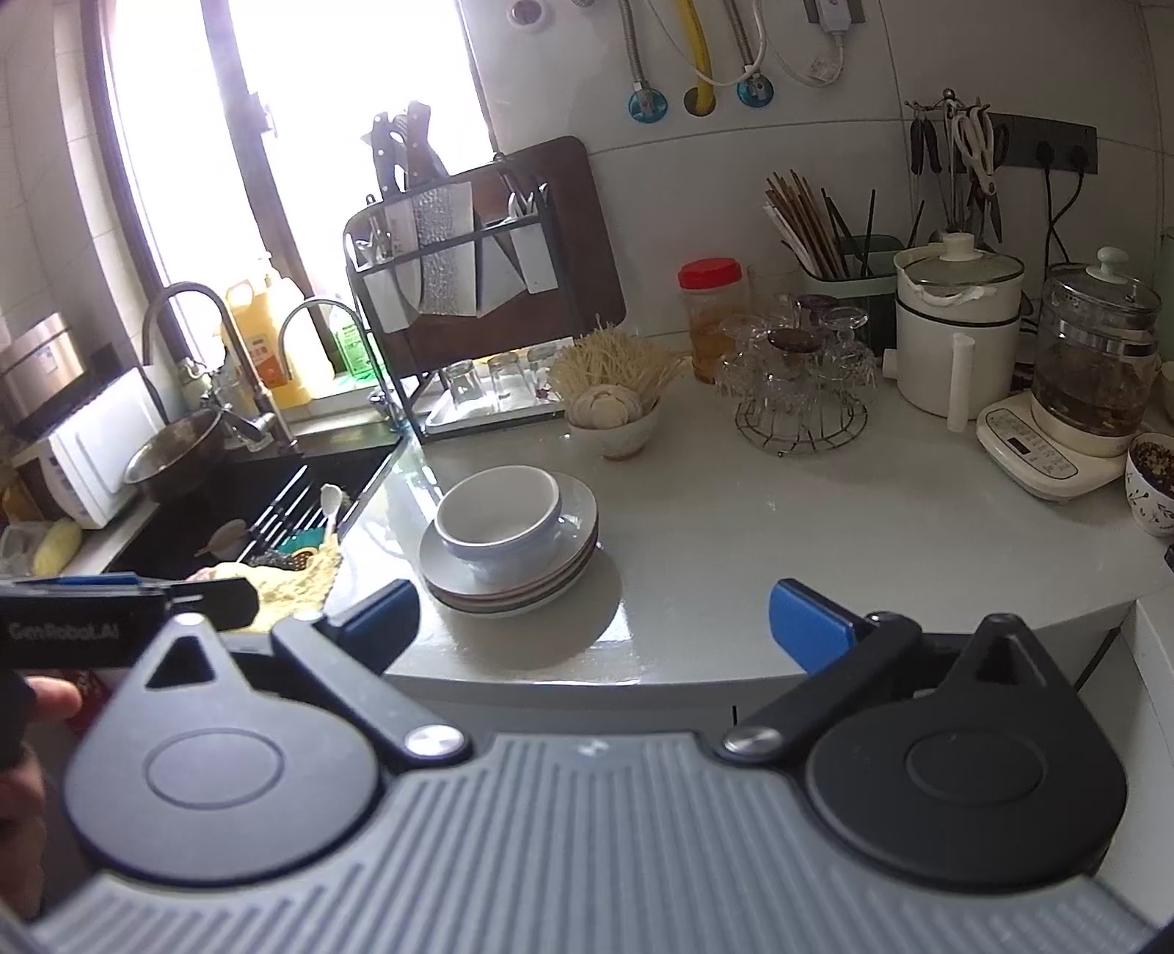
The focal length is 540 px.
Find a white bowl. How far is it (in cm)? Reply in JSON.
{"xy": [621, 442], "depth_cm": 62.8}
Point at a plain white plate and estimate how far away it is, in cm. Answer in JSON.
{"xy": [442, 571], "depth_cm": 48.8}
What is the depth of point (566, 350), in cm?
68.3
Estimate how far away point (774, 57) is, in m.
0.59
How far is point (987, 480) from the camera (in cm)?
47.5
